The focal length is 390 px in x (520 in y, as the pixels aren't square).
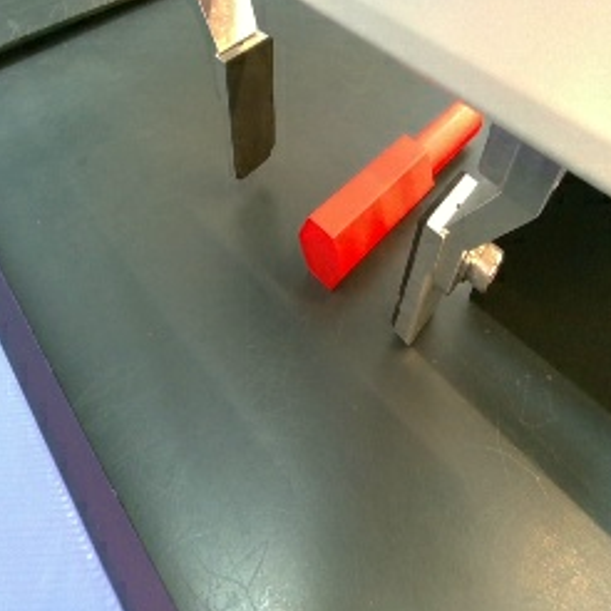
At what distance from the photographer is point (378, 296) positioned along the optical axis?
0.14 meters

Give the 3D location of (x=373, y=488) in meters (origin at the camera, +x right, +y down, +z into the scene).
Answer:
(0.019, 0.038, 0.109)

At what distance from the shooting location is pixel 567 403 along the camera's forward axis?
4.79 inches

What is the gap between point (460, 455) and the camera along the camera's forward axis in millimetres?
114

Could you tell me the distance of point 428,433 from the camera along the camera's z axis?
11.7cm

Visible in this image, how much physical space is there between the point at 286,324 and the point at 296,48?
0.16m

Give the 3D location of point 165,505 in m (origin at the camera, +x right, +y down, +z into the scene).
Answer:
(-0.039, 0.042, 0.106)

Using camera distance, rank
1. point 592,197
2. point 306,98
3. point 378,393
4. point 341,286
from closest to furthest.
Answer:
point 592,197
point 378,393
point 341,286
point 306,98

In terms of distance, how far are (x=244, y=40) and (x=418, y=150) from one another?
0.07 metres

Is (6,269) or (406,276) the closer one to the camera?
(406,276)

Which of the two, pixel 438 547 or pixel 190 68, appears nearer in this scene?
pixel 438 547

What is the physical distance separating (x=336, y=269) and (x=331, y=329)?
1.6 cm

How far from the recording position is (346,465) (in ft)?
0.37

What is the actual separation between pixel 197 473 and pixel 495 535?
0.08 m

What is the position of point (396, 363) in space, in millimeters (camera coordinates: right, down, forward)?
(30, 14, 129)

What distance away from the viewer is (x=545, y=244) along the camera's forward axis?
113 millimetres

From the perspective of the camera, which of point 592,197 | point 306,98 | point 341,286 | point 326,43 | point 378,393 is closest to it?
point 592,197

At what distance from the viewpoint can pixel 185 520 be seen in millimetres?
104

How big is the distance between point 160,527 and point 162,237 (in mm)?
88

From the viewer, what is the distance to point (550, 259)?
114 millimetres

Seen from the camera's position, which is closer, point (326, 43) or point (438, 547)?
point (438, 547)

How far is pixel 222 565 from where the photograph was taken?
0.325 feet

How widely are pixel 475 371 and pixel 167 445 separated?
98mm
